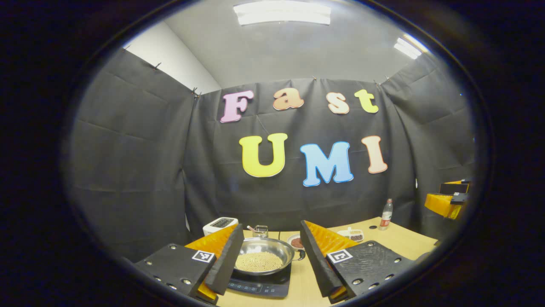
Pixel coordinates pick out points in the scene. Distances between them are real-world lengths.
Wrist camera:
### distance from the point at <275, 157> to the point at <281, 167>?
3.3 inches

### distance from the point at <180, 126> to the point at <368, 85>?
72.3 inches

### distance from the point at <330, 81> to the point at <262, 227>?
56.2 inches

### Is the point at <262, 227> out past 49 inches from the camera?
no

